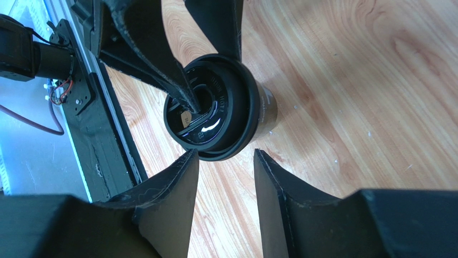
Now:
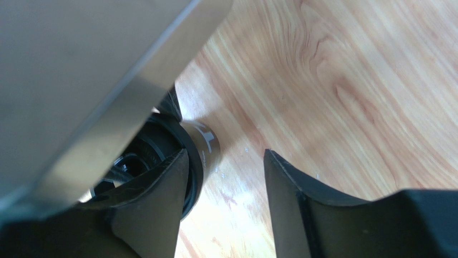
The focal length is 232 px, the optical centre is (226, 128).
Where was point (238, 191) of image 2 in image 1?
[285, 149]
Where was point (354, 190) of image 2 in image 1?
[412, 150]
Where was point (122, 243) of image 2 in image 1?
on the gripper
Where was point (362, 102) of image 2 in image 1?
[425, 54]
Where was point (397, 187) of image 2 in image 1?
out of view
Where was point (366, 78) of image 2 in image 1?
[431, 28]
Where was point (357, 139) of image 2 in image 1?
[417, 94]
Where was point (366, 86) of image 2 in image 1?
[431, 36]
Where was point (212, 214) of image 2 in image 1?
hidden
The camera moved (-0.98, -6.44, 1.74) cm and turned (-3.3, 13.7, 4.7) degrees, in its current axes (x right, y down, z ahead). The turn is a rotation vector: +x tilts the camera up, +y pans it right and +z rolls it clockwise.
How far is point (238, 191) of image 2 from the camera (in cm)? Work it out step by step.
Match in image 1: (285, 149)
Lens distortion: small
With the camera's turn undone = (285, 149) rotated by (3.3, -13.7, -4.7) degrees = (229, 133)
Shift in y = 133 − 191 = -58 px
Pixels from centre = 133 − 128 = 5 px
Depth = (focal length × move down − pixels from centre × move ahead) ÷ shift = (232 × (-6.44) − 5 × 1.74) ÷ (-58) = (-1494.08 − 8.7) ÷ (-58) = -1502.78 ÷ (-58) = 25.9 cm
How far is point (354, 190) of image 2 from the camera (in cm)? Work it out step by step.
Match in image 1: (412, 150)
Lens distortion: small
With the camera's turn undone = (412, 150) rotated by (3.3, -13.7, -4.7) degrees = (335, 123)
Shift in y = 123 − 190 = -67 px
Pixels from centre = 123 − 128 = -5 px
Depth = (focal length × move down − pixels from centre × move ahead) ÷ shift = (232 × (-6.44) − (-5) × 1.74) ÷ (-67) = (-1494.08 − (-8.7)) ÷ (-67) = -1485.38 ÷ (-67) = 22.2 cm
